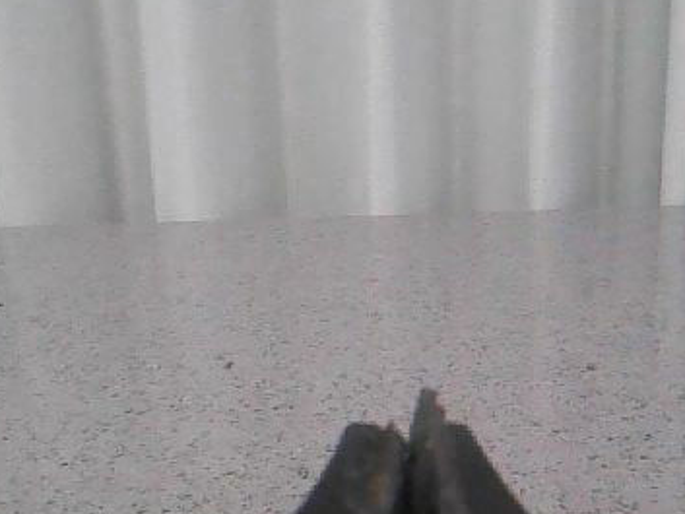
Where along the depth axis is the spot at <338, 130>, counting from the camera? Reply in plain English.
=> Its depth is about 30.3 in.
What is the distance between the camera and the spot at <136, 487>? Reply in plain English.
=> Close to 14.1 in.
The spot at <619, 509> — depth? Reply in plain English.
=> The spot at <619, 509> sits about 12.6 in away.
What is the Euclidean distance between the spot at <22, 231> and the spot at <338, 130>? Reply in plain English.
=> Roughly 10.4 in.
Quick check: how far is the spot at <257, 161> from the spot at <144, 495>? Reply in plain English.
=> Around 18.1 in.
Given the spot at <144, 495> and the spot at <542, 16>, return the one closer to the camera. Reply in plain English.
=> The nearer one is the spot at <144, 495>.
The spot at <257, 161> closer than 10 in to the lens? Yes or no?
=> no
